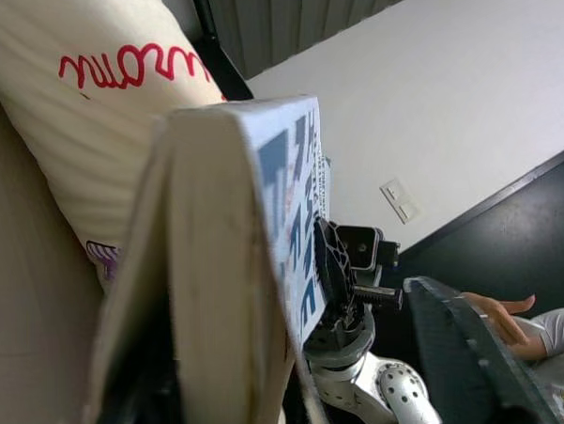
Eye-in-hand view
distance from camera to the spot at (22, 60) - 26.7 centimeters
the spot at (134, 80) range from camera - 26.3 centimeters
how much farther the spot at (372, 359) is than the spot at (100, 63) - 10.5 centimeters
closer one (the spot at (347, 392), the spot at (161, 321)) - the spot at (161, 321)
estimated depth of the spot at (86, 100) - 27.4 centimeters
direct distance the spot at (161, 321)–the spot at (86, 100) - 25.7 centimeters
estimated 3D distance, the spot at (347, 392) to the spot at (372, 359) - 3.8 centimeters
